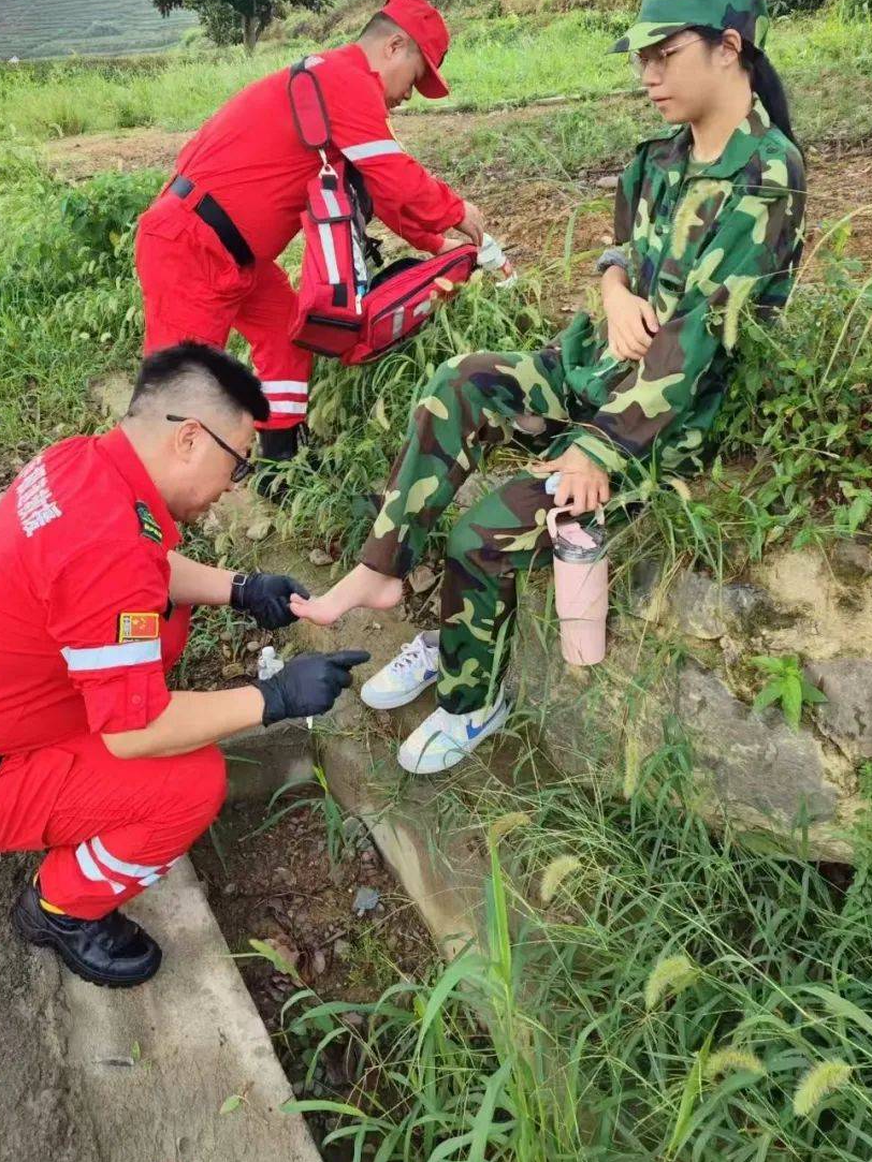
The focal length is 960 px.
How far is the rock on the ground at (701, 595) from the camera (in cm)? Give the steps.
Endpoints: (633, 582), (769, 618)
Physical span ≈ 30.0 cm
Apparent span = √((769 - 633)² + (618 - 582)²) = 141 px
Depth = focal length × physical span / apparent span = 960 × 30.0 / 141 = 204.3 cm
